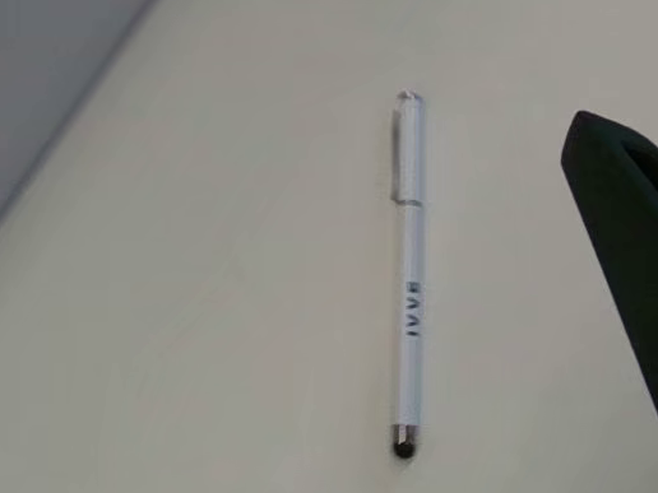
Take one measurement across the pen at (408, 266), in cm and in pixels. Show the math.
True span ≈ 14.8 cm
Edges: (408, 91), (408, 459)
Span in the image = 459 - 91 = 368 px
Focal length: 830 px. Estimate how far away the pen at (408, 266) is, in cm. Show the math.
Distance = focal length * true span / span in the image = 830 * 14.8 / 368 = 33.4 cm
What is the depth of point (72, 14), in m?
0.387
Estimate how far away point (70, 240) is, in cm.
38.1
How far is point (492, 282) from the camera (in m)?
0.306
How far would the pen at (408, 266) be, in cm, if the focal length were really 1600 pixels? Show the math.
Distance = focal length * true span / span in the image = 1600 * 14.8 / 368 = 64.3 cm
